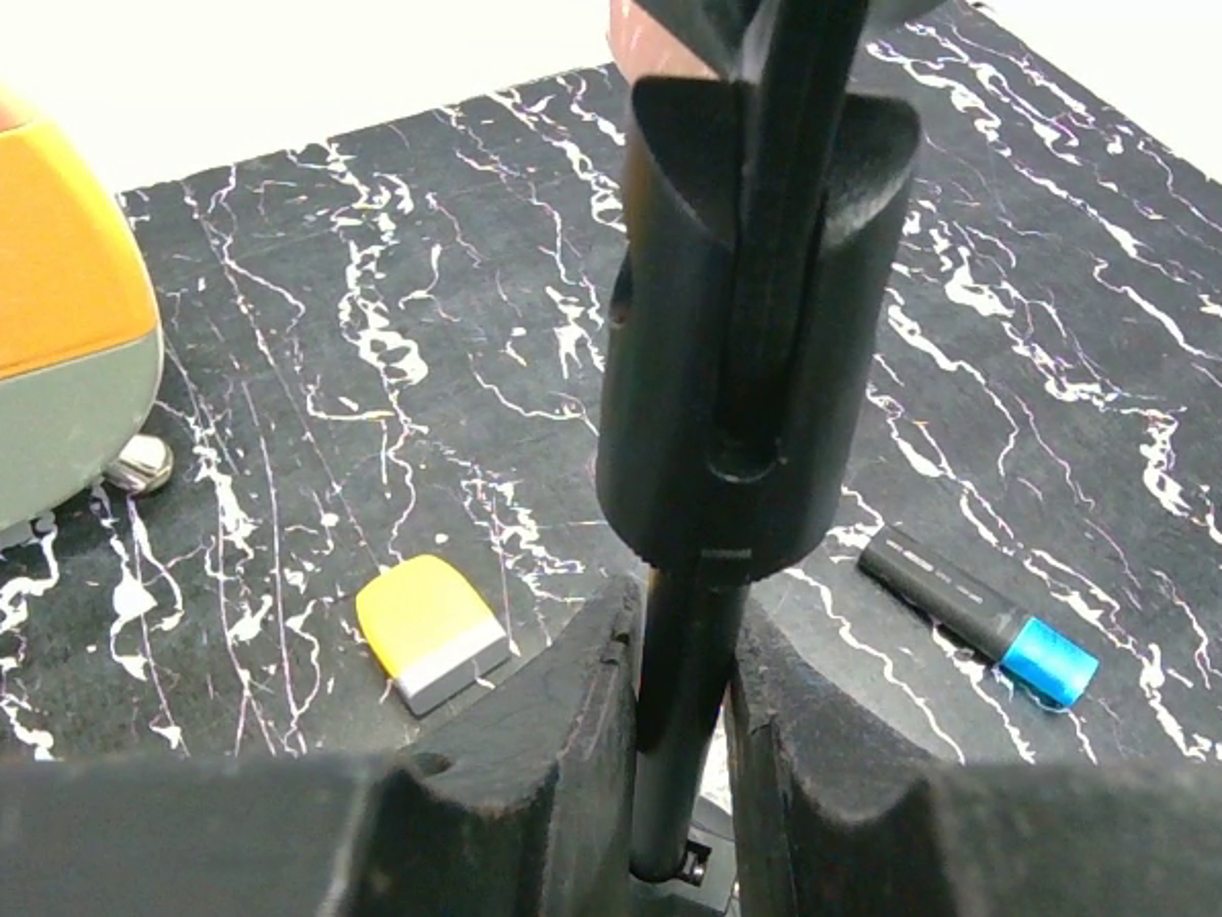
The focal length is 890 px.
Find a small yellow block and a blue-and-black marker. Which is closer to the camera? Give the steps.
Small yellow block: pixel (426, 619), depth ≈ 33.5 cm
Blue-and-black marker: pixel (981, 615), depth ≈ 37.2 cm
Compare the depths: 33.5 < 37.2
Closer: small yellow block
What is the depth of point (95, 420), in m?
0.319
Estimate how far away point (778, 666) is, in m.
0.107
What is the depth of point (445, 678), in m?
0.329
